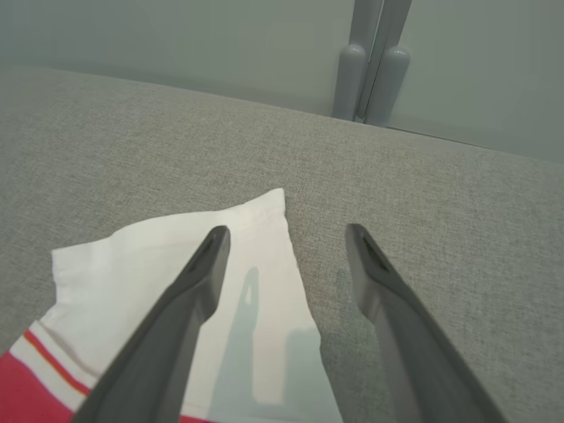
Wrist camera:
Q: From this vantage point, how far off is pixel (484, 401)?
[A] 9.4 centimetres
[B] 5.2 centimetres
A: [B]
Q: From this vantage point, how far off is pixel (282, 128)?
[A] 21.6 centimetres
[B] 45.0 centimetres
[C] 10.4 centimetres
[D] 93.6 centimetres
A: [A]
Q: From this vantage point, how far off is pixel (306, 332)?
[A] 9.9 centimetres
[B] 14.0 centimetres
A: [B]
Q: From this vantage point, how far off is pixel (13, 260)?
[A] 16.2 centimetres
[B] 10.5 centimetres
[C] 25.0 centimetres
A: [A]
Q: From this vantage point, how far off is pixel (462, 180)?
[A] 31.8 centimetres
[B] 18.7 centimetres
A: [B]
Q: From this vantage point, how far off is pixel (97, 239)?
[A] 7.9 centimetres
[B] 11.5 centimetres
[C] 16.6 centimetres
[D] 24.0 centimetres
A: [C]
